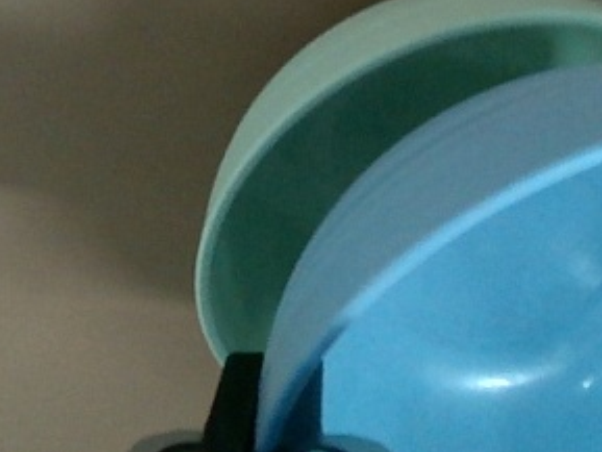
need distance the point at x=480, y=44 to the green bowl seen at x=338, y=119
~1.6 inches.

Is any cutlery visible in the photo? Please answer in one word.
No

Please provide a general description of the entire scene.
A glossy blue bowl fills the lower right of the view and partly covers a pale green bowl behind it. Dark parts of the gripper are visible at the bottom edge, beside the rim of the blue bowl. The surface beneath is a plain brownish beige with soft shadows across it.

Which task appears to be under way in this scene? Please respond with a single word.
Stacking

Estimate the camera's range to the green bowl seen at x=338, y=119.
~8.0 inches.

